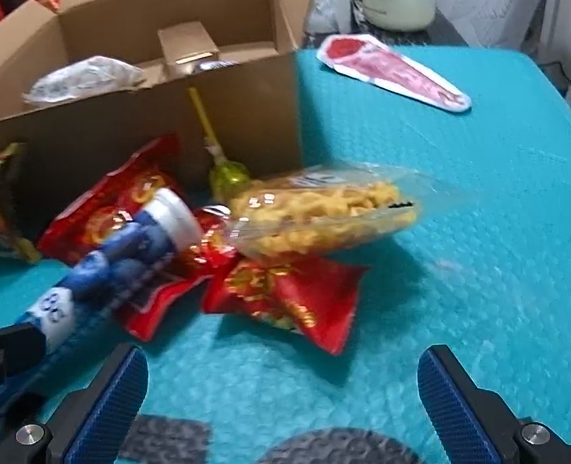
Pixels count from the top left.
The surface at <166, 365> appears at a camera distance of 17.8 centimeters.
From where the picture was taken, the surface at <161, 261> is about 18.4 centimeters away.
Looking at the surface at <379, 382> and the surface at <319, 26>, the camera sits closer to the surface at <379, 382>.
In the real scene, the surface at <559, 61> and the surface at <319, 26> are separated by 173.8 centimeters, point to point.
